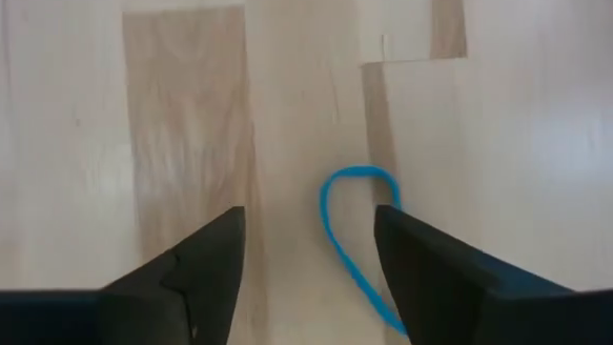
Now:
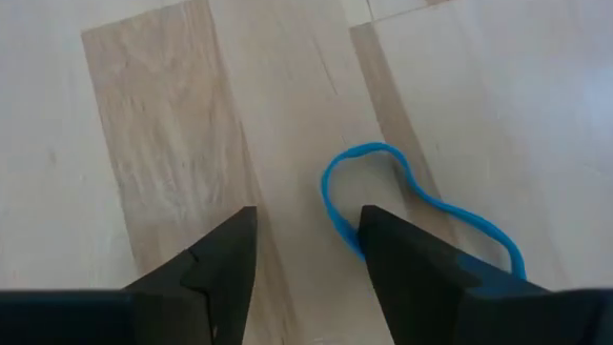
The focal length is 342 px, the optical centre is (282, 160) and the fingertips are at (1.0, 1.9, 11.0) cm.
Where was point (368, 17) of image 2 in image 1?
[380, 57]
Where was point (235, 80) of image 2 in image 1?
[254, 88]
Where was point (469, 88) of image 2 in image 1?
[449, 137]
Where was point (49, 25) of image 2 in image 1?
[93, 1]
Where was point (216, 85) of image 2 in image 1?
[236, 90]
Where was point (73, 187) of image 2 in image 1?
[91, 156]
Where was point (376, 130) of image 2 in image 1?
[366, 156]
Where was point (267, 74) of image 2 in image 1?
[283, 89]
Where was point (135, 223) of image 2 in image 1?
[143, 199]
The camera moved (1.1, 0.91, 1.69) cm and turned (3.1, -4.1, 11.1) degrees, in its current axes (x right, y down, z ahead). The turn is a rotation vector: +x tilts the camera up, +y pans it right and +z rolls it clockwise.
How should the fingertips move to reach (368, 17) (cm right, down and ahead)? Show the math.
Same point in image 1: (380, 57)
Lens distortion: small
Corrected for the turn = (380, 57) rotated by (-3.1, 4.1, -11.1) degrees = (385, 56)
Disparity in y = 56 − 17 = 39 px
Pixels from centre = 56 − 160 = -104 px
Depth = (focal length × move down − pixels from centre × move ahead) / disparity = (342 × 0.91 − (-104) × 1.69) / 39 = (311.22 − (-175.76)) / 39 = 486.98 / 39 = 12.5 cm
Right of the camera = (x − centre x) × depth / focal length = (368 − 282) × 12.5 / 342 = 3.1 cm
Down from the camera = (y − centre y) × depth / focal length = (17 − 160) × 12.5 / 342 = -5.2 cm
Offset = (right, down, depth) − fingertips = (3.1, -5.2, 12.5) − (1.0, 1.9, 11.0) = (2.1, -7.1, 1.5) cm
Between the fingers? no
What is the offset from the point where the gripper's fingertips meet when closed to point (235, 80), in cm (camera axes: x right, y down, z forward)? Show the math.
Same point in image 1: (254, 88)
Lens distortion: small
Corrected for the turn = (254, 88) rotated by (-3.1, 4.1, -11.1) degrees = (267, 112)
Disparity in x = 267 − 235 = 32 px
Pixels from centre = 267 − 282 = -15 px
Depth = (focal length × move right − pixels from centre × move ahead) / disparity = (342 × 1.1 − (-15) × 1.69) / 32 = (376.2 − (-25.35)) / 32 = 401.55 / 32 = 12.5 cm
Right of the camera = (x − centre x) × depth / focal length = (235 − 282) × 12.5 / 342 = -1.7 cm
Down from the camera = (y − centre y) × depth / focal length = (80 − 160) × 12.5 / 342 = -2.9 cm
Offset = (right, down, depth) − fingertips = (-1.7, -2.9, 12.5) − (1.0, 1.9, 11.0) = (-2.7, -4.8, 1.5) cm
Between the fingers? no
